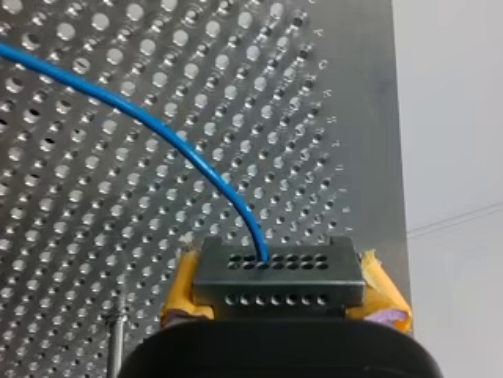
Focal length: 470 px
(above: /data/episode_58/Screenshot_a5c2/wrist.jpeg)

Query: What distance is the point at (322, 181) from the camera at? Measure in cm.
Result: 35.6
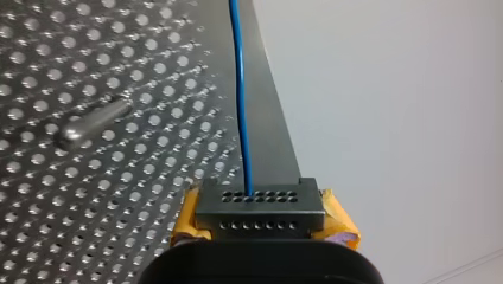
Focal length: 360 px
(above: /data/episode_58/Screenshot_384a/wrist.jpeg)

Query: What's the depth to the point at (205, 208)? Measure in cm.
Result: 11.4
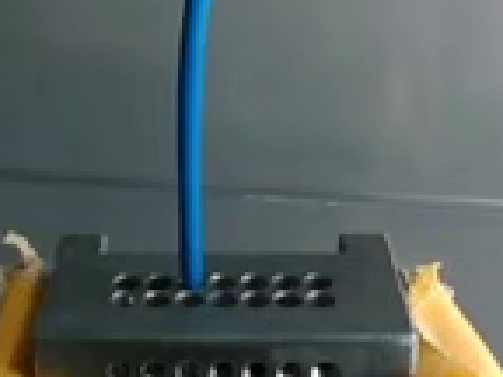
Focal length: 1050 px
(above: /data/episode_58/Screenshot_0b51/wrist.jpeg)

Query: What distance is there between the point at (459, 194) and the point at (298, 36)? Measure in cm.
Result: 6.4
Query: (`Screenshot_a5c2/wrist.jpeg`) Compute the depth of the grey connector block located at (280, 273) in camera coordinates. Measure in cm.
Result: 11.4
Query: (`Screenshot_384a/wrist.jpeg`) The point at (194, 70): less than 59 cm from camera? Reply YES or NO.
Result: YES
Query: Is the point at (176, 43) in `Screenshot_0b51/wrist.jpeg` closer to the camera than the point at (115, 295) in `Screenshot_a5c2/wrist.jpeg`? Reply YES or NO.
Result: YES
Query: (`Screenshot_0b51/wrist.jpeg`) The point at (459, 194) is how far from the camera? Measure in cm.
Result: 30.2
